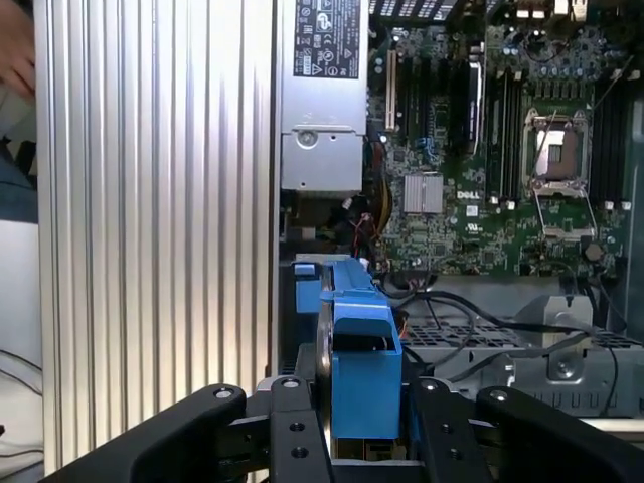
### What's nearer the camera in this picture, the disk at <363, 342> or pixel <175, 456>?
Pixel <175, 456>

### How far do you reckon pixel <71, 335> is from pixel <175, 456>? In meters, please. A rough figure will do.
Approximately 0.48 m

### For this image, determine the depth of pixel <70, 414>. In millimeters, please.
Approximately 489 mm

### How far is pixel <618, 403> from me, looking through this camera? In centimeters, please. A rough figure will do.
Approximately 39 cm

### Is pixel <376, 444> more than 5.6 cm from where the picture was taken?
Yes

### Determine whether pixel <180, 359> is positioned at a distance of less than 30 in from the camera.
Yes

